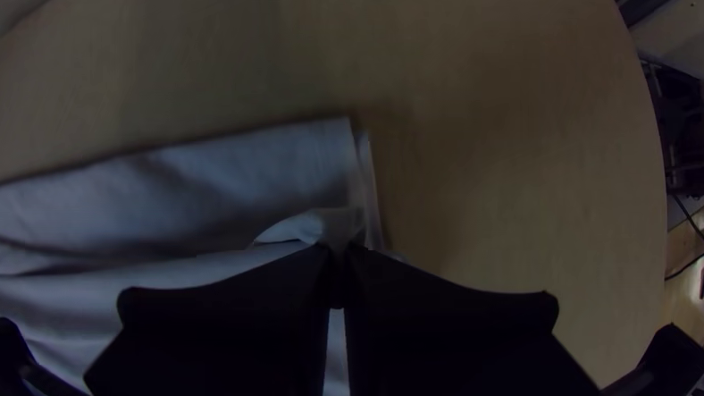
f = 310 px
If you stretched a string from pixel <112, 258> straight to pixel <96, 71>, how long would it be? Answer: 13.0 centimetres
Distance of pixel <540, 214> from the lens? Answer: 16.3 centimetres
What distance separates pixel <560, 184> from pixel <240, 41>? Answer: 21.6 centimetres
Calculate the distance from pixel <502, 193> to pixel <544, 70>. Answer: 9.4 centimetres
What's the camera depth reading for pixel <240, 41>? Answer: 15.3 centimetres
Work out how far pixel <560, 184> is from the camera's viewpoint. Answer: 16.5 centimetres
